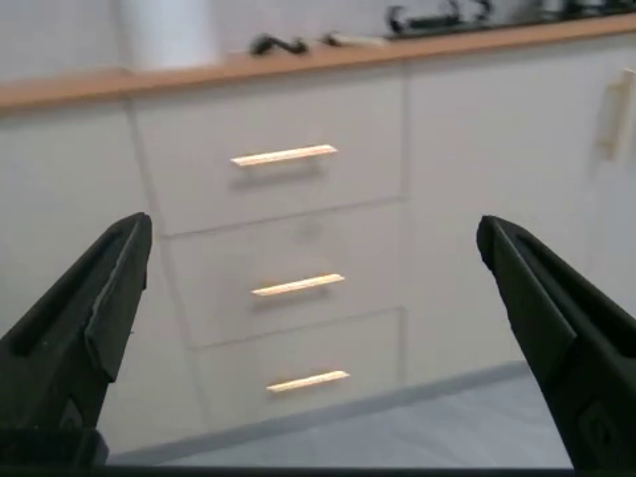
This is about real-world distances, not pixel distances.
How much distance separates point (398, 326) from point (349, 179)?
0.342 metres

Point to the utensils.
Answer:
(302, 43)

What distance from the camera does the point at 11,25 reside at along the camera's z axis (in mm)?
957

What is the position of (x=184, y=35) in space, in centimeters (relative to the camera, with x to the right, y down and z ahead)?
(-18.0, -27.5, 57.5)

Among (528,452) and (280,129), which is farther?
(528,452)

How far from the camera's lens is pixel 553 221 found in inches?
35.14

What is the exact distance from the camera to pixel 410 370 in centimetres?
96.0

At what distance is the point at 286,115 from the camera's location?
64.6 cm

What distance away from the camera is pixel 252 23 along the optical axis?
1098mm

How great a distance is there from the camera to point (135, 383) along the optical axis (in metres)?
0.775

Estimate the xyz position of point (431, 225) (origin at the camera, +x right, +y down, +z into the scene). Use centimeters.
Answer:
(20.5, -2.3, 81.1)

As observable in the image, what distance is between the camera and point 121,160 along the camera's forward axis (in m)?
0.602

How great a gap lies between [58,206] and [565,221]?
91.5 cm

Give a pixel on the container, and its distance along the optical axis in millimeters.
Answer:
[166,29], 563 millimeters

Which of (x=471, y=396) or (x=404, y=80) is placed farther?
(x=471, y=396)

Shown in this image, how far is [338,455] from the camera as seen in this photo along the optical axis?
929 millimetres

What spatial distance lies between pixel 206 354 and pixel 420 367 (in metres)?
0.469

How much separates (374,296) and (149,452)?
0.571 meters

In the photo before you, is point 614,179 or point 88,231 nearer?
point 88,231
